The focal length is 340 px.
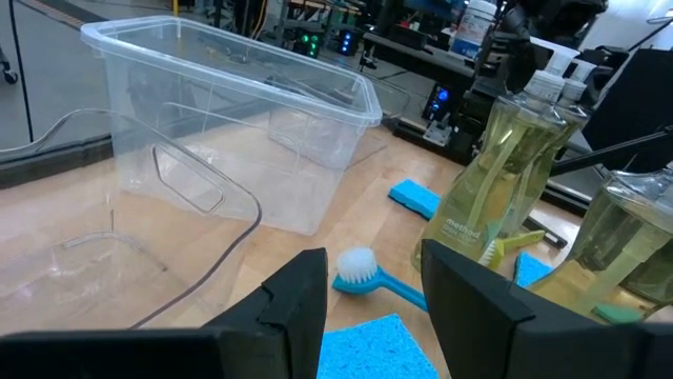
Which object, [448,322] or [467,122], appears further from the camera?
[467,122]

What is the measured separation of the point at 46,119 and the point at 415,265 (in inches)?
89.58

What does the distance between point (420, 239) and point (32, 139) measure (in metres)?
2.06

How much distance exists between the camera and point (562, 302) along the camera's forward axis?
0.18m

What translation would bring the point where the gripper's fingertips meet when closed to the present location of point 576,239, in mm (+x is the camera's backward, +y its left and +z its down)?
(-66, -114, 5)

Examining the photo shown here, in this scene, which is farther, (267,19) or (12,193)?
(267,19)

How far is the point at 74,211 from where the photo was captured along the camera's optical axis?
29.9cm

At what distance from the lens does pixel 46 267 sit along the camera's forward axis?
0.806 feet

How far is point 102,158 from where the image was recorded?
0.37m

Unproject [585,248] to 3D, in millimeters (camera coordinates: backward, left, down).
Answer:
(-170, -124, 28)

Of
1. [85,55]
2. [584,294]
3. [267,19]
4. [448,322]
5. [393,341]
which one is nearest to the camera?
[448,322]

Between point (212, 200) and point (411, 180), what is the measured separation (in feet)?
1.09

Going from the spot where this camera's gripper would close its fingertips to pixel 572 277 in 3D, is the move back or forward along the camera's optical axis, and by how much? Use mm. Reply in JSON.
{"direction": "forward", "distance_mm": 63}

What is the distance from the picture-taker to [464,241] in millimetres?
339

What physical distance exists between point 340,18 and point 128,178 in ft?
18.38

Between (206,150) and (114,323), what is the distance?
0.16 m

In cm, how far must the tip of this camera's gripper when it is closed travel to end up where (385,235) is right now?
30.4

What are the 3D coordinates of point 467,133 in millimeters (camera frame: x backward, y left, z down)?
(-724, -273, -127)

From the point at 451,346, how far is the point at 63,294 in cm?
26.7

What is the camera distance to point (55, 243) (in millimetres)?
265

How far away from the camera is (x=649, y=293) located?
15.9 cm

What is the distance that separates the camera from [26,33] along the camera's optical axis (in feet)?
8.87

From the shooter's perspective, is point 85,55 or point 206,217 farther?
point 85,55

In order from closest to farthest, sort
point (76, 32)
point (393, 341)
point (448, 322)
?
point (448, 322) < point (393, 341) < point (76, 32)

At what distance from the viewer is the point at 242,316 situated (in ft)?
0.20

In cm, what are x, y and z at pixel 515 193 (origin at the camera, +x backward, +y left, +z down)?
(-33.0, -17.2, 0.0)

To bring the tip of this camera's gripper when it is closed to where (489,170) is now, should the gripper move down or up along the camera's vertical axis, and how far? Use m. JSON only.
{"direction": "up", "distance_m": 0.040}
